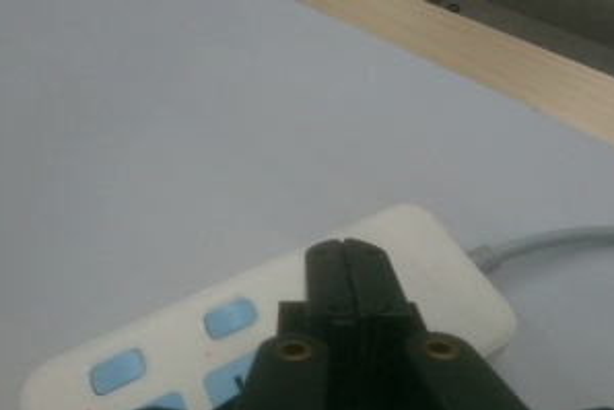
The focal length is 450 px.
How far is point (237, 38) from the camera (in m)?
0.302
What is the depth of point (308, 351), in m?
0.074
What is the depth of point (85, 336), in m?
0.190
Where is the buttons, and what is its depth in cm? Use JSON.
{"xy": [231, 316], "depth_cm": 16.0}
